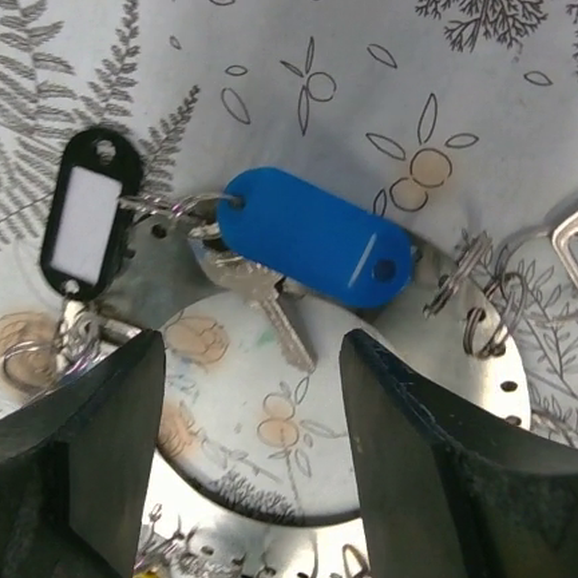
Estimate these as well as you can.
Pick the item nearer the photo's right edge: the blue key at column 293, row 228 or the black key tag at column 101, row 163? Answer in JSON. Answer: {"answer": "the blue key"}
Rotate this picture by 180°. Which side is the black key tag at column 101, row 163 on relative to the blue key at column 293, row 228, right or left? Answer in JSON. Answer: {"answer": "right"}
